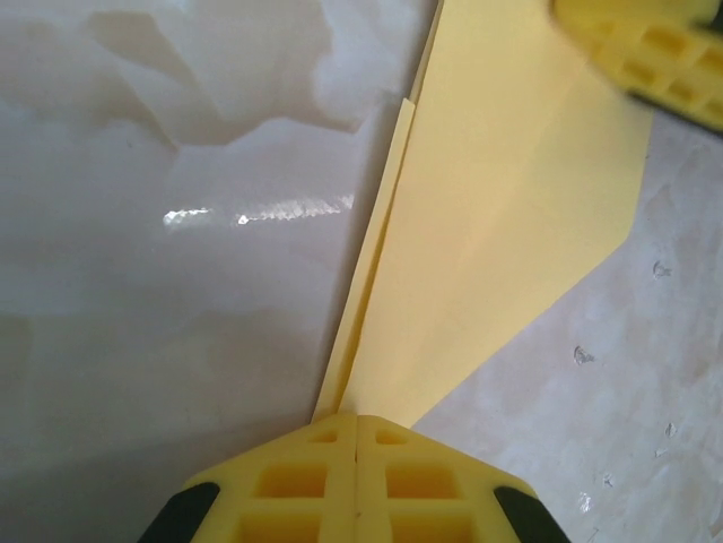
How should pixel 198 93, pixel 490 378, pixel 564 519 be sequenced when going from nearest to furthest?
pixel 198 93, pixel 490 378, pixel 564 519

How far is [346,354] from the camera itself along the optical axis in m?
0.093

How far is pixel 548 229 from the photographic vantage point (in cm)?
12.5

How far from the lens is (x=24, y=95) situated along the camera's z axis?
6.0 centimetres

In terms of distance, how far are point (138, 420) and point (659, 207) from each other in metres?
0.174

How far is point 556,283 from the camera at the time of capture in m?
0.130

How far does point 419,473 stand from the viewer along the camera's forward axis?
71 mm

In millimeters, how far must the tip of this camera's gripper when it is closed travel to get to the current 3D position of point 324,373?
16

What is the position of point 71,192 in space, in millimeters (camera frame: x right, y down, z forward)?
(-41, -12, 64)

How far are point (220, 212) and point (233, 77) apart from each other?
23mm

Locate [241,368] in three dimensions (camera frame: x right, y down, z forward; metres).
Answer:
(-0.021, 0.017, 0.081)

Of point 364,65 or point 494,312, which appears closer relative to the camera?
point 364,65

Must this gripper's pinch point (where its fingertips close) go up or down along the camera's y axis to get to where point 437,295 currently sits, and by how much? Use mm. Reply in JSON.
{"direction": "up", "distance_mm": 29}

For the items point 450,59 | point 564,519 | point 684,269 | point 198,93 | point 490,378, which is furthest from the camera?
point 684,269

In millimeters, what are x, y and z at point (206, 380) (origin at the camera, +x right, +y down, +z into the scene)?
(-26, 19, 78)

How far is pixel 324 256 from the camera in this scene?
88mm

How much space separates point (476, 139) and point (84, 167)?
0.268 ft

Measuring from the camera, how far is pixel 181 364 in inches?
2.97

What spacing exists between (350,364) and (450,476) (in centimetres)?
3.2

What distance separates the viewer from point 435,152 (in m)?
0.099

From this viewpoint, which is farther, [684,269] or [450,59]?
[684,269]

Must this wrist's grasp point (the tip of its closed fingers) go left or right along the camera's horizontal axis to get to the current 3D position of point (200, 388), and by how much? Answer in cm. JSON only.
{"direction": "left", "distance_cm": 2.8}

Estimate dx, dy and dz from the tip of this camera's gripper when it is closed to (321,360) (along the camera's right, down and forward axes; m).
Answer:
(-0.007, -0.017, -0.004)

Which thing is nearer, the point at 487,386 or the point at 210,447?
the point at 210,447

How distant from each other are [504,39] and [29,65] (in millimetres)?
97

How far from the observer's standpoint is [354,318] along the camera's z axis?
9.3 centimetres
